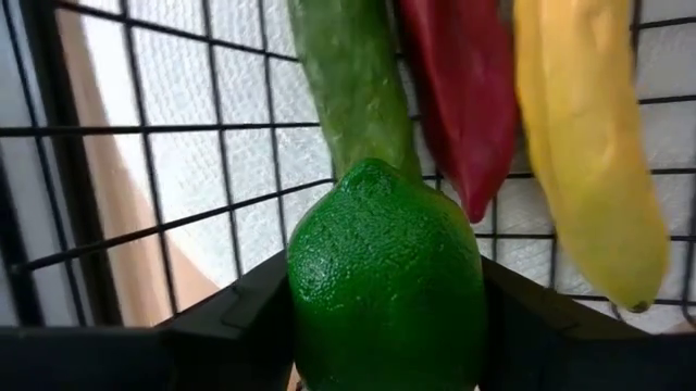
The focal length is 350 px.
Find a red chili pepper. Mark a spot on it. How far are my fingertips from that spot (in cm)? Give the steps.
Where the fingertips would meet: pixel (382, 259), depth: about 11.0 cm
Red chili pepper: pixel (458, 37), depth: about 13.2 cm
Ahead = object depth - fingertip depth = 13.2 - 11.0 = 2.2 cm
Right of the fingertips: about 3.1 cm
Down from the fingertips: about -8.0 cm
Total distance = sqrt(ahead^2 + right^2 + down^2) = sqrt(2.2^2 + 3.1^2 + (-8.0)^2) = 8.9 cm
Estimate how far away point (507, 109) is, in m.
0.136
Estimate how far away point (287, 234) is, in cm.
19.4
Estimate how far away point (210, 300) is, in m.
0.067
